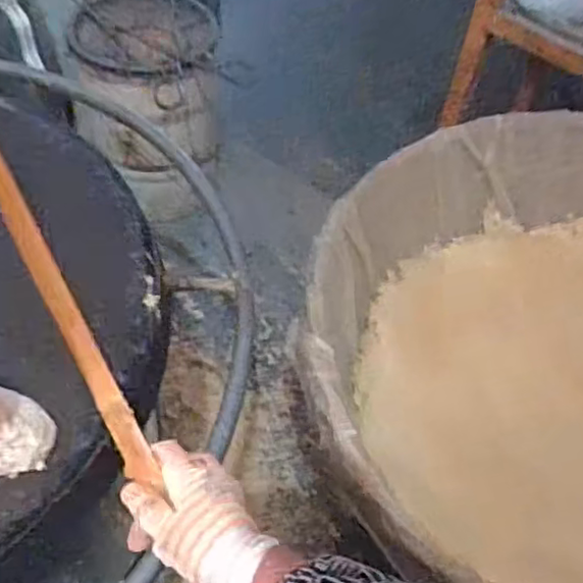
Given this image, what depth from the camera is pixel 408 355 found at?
3.017ft

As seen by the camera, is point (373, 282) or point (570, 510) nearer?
point (570, 510)

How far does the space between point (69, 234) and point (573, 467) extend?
60.9 centimetres

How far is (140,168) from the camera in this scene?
1.274m

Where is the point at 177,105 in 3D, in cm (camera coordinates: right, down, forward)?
(-20.7, -32.5, 124.8)

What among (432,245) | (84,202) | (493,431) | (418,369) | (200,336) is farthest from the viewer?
(200,336)

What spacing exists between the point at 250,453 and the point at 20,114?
2.068 feet

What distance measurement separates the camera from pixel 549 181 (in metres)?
1.050

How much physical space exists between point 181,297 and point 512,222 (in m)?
0.603

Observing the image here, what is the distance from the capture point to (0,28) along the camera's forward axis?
4.144 feet

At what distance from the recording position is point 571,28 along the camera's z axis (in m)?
1.141

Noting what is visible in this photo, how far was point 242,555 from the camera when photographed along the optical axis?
44.3cm

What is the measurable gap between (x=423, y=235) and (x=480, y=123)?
16.8cm

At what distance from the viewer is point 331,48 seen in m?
1.499

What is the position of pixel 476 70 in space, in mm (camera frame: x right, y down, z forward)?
(325, -383, 1266)

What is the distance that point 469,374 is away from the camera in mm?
873

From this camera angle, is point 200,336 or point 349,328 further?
point 200,336

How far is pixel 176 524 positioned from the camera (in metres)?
0.448

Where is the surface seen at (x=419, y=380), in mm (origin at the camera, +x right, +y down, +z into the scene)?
(168, 123, 889)

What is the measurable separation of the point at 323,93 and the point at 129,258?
1000 mm

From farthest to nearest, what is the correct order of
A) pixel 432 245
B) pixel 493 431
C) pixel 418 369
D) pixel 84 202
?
pixel 432 245, pixel 418 369, pixel 493 431, pixel 84 202

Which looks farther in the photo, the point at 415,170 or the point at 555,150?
the point at 555,150

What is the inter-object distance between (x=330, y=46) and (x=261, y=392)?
2.550ft
